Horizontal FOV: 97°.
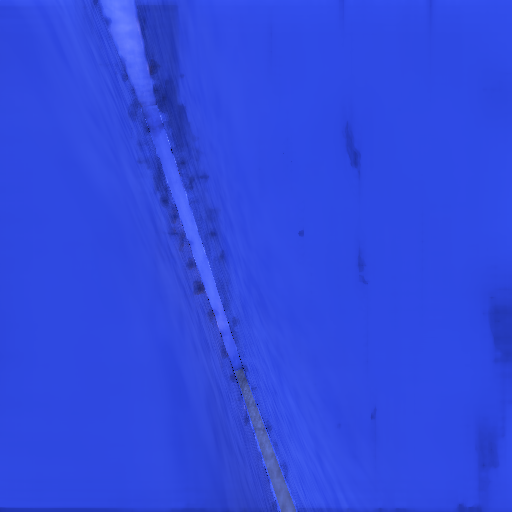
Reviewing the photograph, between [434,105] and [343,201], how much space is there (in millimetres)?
36

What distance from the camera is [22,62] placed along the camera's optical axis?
0.061 metres

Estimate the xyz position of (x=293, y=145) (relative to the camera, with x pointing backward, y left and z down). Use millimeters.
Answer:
(-98, -16, -48)

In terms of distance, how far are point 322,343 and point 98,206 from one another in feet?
0.436

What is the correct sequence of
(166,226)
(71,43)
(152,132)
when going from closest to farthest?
(71,43) < (166,226) < (152,132)

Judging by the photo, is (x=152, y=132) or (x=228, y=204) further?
(x=152, y=132)

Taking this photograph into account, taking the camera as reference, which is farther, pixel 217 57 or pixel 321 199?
pixel 217 57

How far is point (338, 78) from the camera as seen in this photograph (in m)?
0.065

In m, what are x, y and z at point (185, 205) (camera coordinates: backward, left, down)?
(-1.326, 0.412, -0.295)

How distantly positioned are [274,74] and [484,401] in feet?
0.416

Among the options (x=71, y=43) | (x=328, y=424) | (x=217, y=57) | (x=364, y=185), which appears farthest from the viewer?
(x=328, y=424)

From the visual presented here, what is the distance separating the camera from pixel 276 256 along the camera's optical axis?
167 millimetres

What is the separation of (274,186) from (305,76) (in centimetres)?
5.7

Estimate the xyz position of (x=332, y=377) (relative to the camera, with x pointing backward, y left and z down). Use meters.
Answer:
(-0.141, -0.047, 0.075)

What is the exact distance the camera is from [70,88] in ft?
0.313

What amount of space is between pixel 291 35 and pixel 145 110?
1.380 meters

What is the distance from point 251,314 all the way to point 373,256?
33.3 centimetres

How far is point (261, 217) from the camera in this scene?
0.558 feet

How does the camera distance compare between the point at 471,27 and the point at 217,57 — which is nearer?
the point at 471,27

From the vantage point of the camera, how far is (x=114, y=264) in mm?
77

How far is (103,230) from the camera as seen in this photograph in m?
0.078

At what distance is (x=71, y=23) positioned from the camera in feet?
0.470

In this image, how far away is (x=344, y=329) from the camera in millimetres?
108
